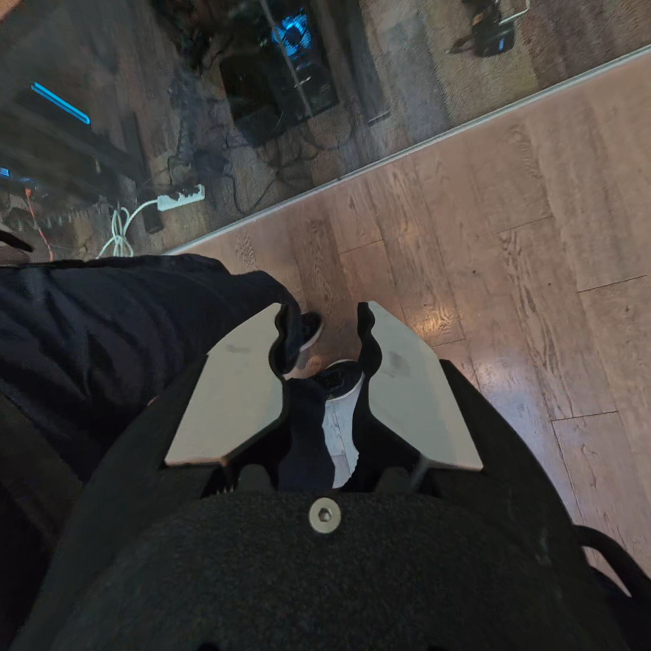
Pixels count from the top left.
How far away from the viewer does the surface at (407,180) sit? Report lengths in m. Depth: 0.945 metres.
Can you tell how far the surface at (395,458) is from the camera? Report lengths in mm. I'd estimate 66 millimetres.
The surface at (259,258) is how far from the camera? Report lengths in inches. About 43.4 inches from the camera.
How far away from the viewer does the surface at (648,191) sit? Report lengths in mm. The depth is 766 millimetres.
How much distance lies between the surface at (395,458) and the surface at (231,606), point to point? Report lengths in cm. Roughly 4.2 centimetres in a straight line.
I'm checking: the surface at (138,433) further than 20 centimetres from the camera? No
